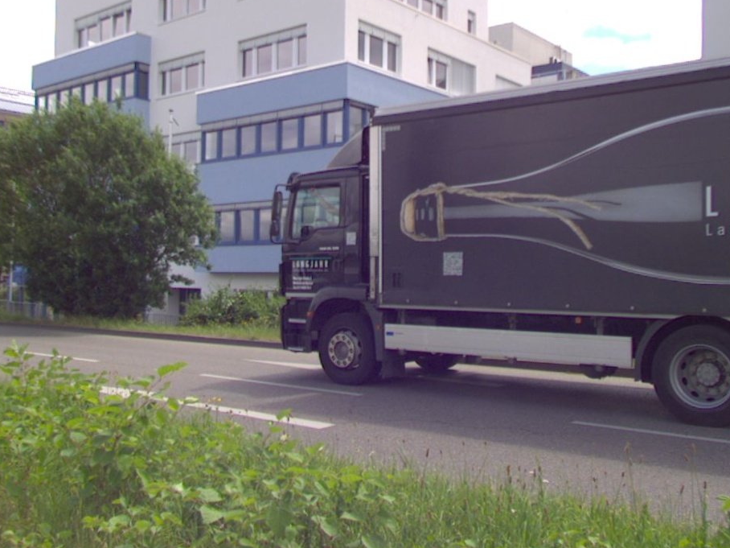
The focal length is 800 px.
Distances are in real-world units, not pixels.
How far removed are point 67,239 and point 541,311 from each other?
1502cm

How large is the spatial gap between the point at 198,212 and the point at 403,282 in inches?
541

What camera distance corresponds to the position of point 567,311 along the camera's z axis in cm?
850

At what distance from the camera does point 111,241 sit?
2086 cm

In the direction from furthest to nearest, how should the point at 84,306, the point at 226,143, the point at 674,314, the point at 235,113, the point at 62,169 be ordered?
the point at 226,143, the point at 235,113, the point at 84,306, the point at 62,169, the point at 674,314

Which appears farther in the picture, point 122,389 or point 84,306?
point 84,306

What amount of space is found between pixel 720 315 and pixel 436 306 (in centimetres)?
310

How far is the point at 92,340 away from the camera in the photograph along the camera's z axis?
18005 millimetres

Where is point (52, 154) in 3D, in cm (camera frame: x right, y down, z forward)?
(-840, -313, 2116)

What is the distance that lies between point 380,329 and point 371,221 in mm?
1692

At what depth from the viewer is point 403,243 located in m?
9.78

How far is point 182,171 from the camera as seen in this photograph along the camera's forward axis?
21.5m

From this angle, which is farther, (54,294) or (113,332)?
(54,294)

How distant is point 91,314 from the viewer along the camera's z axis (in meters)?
21.7

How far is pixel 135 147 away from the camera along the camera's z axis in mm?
20620

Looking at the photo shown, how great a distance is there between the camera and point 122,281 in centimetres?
2224

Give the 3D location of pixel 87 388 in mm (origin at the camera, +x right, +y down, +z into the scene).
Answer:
(-3556, 1421, 10176)

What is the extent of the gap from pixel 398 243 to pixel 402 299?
67cm

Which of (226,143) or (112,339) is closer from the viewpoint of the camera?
(112,339)

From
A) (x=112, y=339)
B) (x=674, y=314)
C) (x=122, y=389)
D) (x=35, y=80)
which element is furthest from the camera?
(x=35, y=80)

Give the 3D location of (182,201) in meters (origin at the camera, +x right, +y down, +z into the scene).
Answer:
(-4.87, -1.86, 21.06)

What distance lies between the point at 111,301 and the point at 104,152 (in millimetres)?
3926

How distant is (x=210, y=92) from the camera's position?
116 feet
